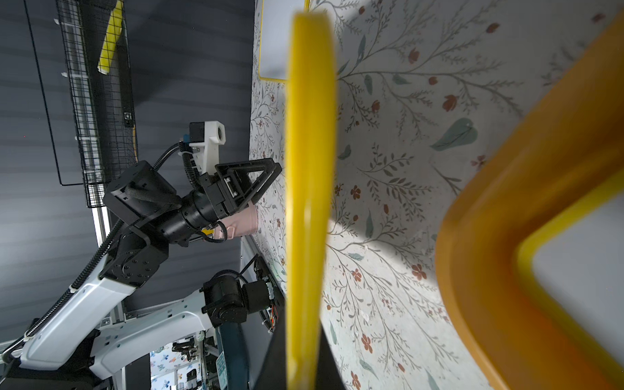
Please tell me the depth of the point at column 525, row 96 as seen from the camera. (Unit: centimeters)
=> 14.5 centimeters
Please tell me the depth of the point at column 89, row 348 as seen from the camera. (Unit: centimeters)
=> 39.0 centimeters
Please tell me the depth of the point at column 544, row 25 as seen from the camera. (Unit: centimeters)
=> 13.6 centimeters
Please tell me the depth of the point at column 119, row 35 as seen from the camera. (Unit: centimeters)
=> 41.0 centimeters
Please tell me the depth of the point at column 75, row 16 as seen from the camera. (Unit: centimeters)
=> 42.0 centimeters
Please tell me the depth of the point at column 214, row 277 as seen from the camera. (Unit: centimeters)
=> 53.1 centimeters
